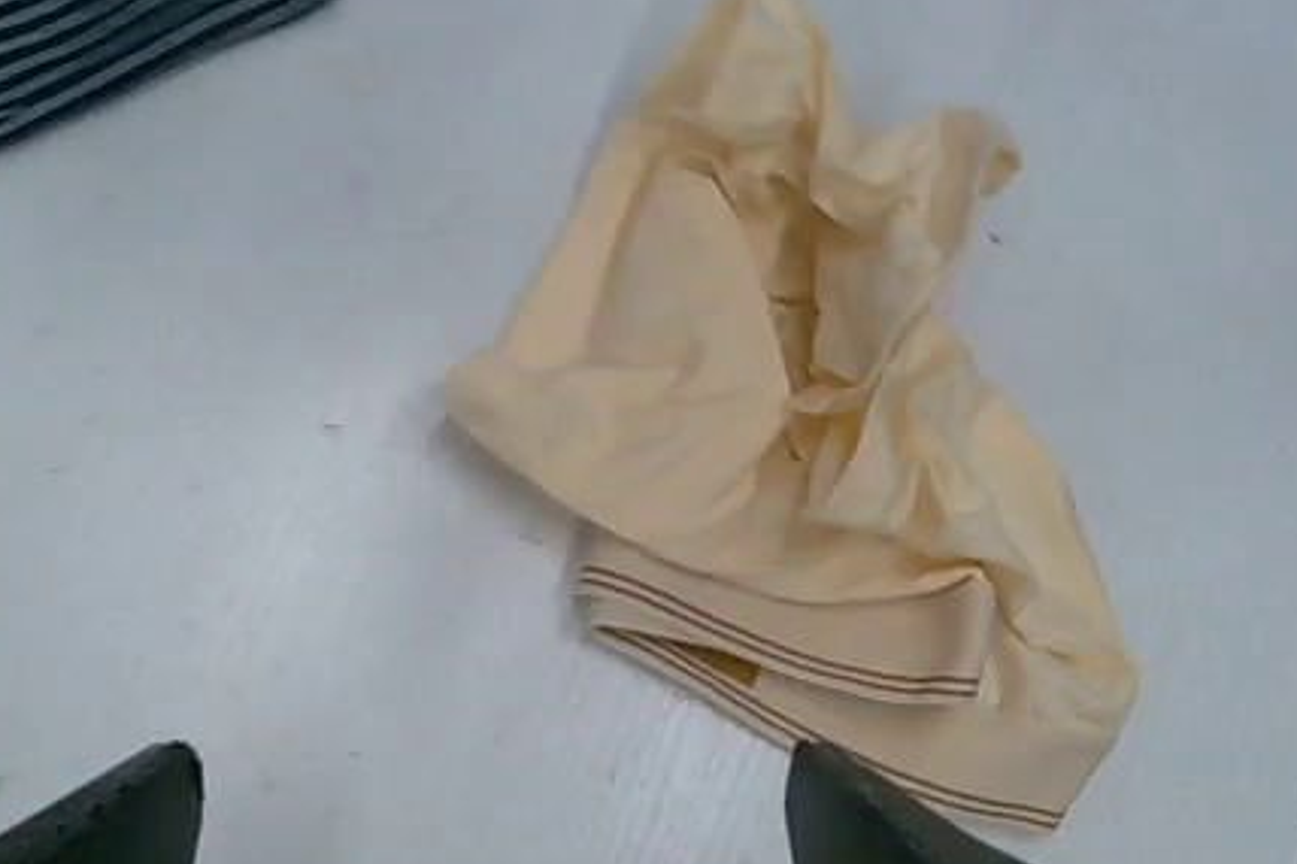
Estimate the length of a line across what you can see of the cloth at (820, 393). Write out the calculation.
Actual size: about 18.7 cm
Edges: (561, 238), (1091, 556)
Size in the image = sqrt((1091 - 561)^2 + (556 - 238)^2) = 618 px
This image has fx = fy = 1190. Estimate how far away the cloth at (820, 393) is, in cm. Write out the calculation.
Distance from the camera = focal length * actual size / size in the image = 1190 * 18.7 / 618 = 36.0 cm
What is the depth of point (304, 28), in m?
0.355
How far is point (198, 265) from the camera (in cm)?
33.9
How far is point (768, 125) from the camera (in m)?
0.319
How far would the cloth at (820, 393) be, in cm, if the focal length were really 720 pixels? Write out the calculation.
Distance from the camera = focal length * actual size / size in the image = 720 * 18.7 / 618 = 21.8 cm
